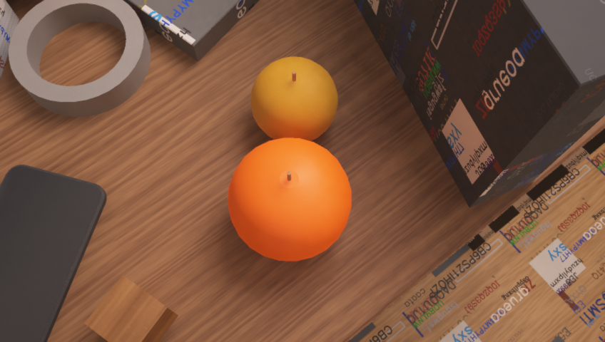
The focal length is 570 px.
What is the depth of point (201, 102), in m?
0.453
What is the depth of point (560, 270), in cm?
119.5
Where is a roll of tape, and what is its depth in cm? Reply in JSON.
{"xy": [97, 91], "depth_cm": 42.8}
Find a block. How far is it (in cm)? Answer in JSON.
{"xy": [130, 315], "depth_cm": 35.6}
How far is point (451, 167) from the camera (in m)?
0.426
